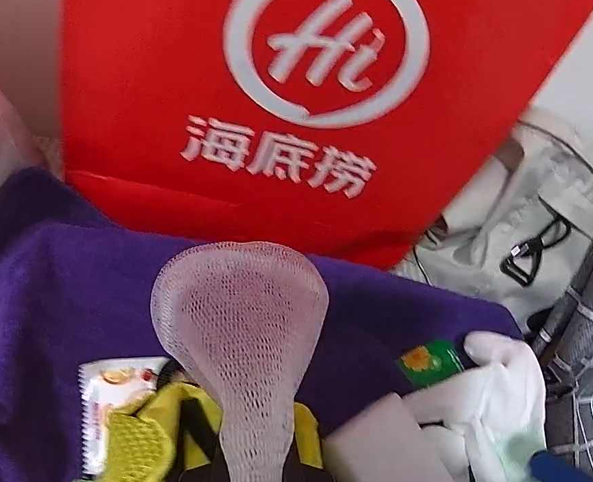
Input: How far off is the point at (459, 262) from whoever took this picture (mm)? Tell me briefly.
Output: Measured from the camera, the point at (459, 262) is 310 mm away.
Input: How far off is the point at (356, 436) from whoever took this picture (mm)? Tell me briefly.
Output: Measured from the camera, the point at (356, 436) is 187 mm away.
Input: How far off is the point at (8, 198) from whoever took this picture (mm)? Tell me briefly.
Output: Measured from the camera, the point at (8, 198) is 185 mm away.
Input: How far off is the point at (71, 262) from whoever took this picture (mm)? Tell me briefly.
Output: Measured from the camera, the point at (71, 262) is 191 mm away.
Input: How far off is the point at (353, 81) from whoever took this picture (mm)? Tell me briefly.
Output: Measured from the camera, the point at (353, 81) is 179 mm away.
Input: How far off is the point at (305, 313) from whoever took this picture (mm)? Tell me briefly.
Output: Measured from the camera, the point at (305, 313) is 140 mm away.
